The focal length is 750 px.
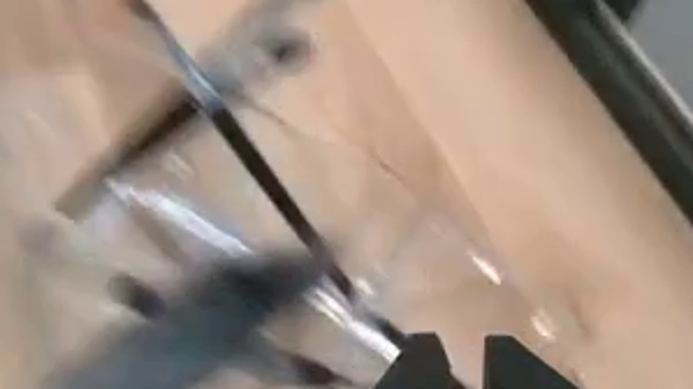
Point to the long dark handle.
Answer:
(205, 89)

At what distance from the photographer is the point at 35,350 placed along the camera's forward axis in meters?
0.265

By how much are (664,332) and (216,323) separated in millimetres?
226

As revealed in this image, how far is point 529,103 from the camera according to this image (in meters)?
0.362

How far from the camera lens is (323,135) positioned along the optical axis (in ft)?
1.097

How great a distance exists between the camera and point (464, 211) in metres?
0.323

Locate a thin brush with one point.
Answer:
(256, 160)

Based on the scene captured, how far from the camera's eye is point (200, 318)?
0.474ft

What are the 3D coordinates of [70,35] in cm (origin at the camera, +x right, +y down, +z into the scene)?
(-12.2, -7.0, 34.3)

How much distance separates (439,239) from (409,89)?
0.266ft

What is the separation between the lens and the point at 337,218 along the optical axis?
0.312 meters

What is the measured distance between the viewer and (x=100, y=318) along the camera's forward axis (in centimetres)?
27.5

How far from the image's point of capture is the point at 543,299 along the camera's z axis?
11.99 inches

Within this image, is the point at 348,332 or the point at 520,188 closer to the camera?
the point at 348,332

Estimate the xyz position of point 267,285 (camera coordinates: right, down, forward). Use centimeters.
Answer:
(-1.6, 1.9, 15.4)

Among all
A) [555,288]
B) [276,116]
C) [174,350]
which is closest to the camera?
[174,350]

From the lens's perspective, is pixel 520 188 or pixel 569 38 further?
pixel 569 38

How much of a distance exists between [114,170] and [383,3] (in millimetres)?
162

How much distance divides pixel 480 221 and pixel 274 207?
88mm
